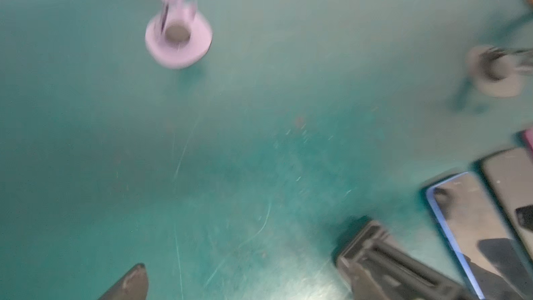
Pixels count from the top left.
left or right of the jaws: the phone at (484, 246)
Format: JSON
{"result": "right"}
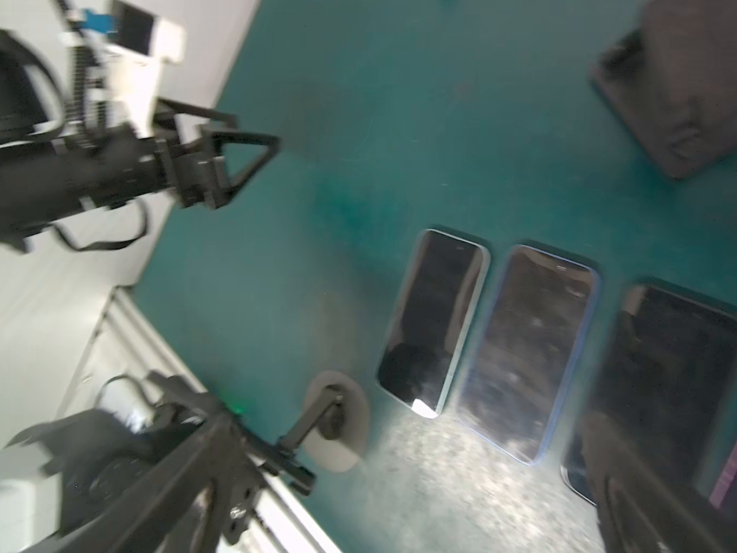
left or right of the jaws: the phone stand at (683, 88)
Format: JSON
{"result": "right"}
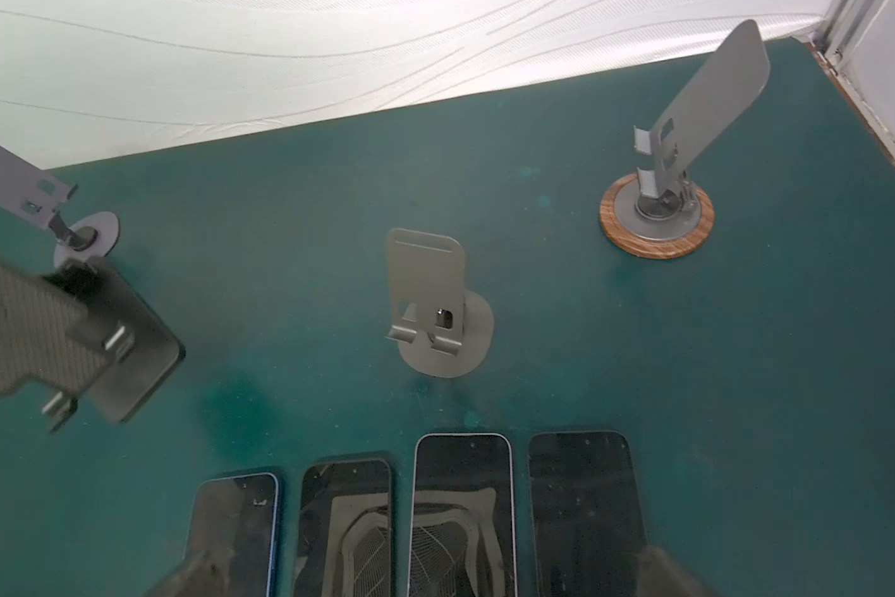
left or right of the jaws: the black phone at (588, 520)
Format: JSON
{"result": "right"}
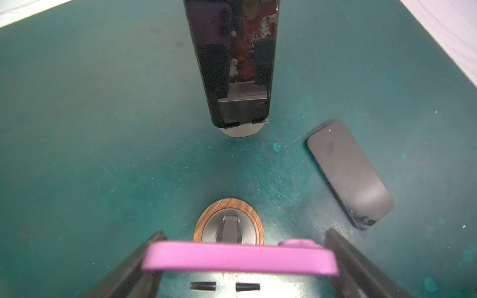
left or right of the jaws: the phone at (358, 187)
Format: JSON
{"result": "right"}
